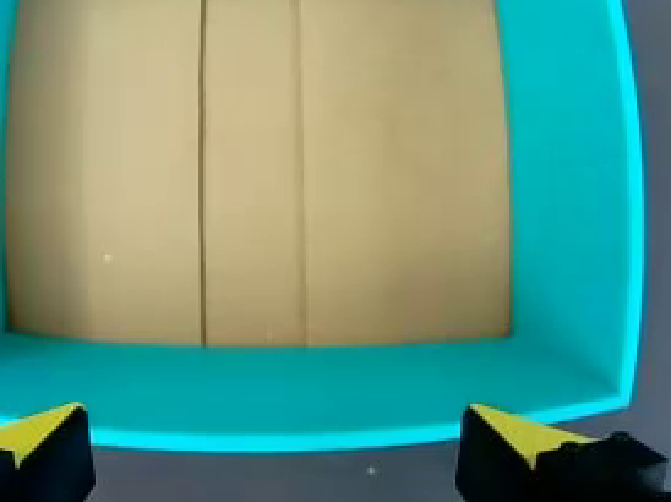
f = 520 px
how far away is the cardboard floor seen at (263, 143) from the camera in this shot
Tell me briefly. Somewhere near 32.6 centimetres.
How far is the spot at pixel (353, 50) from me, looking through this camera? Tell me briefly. 32.8 centimetres, roughly.
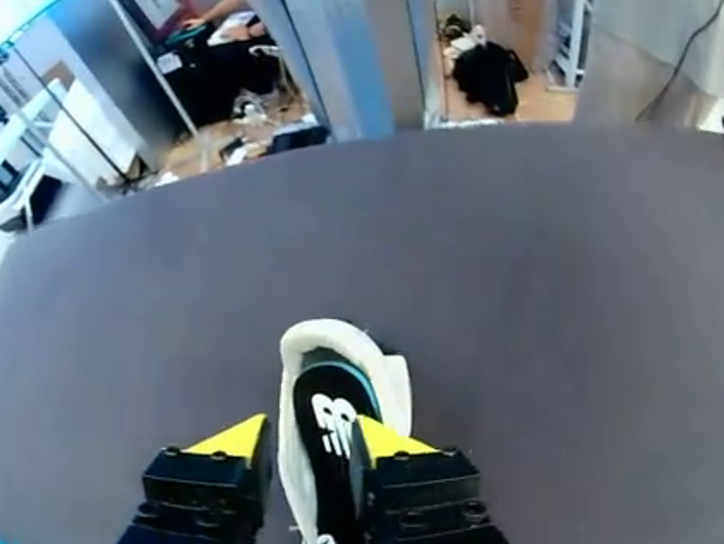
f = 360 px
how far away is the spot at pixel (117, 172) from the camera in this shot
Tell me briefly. Somewhere near 154.9 centimetres.
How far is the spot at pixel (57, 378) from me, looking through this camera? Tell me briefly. 36.1 centimetres, roughly.
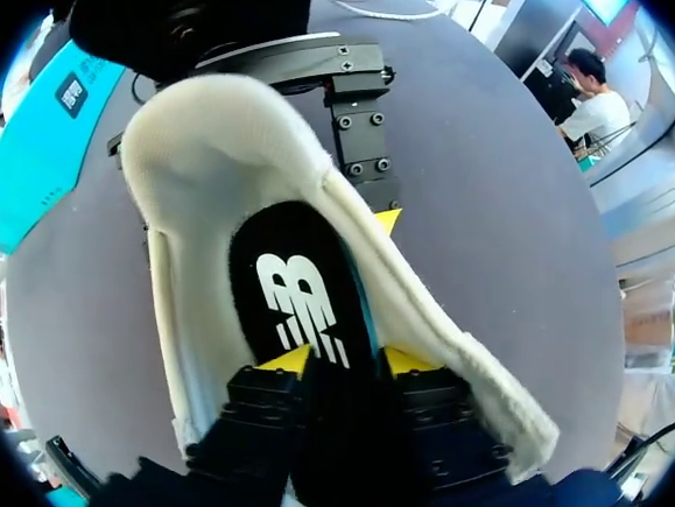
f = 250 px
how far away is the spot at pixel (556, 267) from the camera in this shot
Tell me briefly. Somewhere near 16.5 centimetres.
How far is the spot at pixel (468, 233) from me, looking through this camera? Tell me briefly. 16.4 centimetres, roughly.
